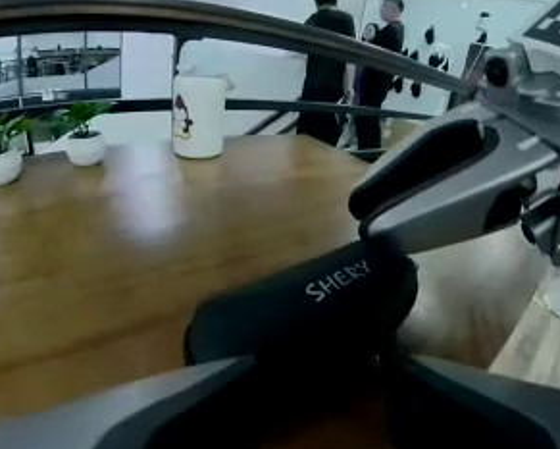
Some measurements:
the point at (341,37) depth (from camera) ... 74 centimeters
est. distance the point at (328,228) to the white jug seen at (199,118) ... 27 centimeters
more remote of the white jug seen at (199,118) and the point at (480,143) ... The white jug seen at (199,118)
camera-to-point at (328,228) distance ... 31 centimeters
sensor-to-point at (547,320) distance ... 109 centimeters
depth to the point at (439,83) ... 112 centimeters
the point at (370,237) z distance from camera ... 14 centimeters
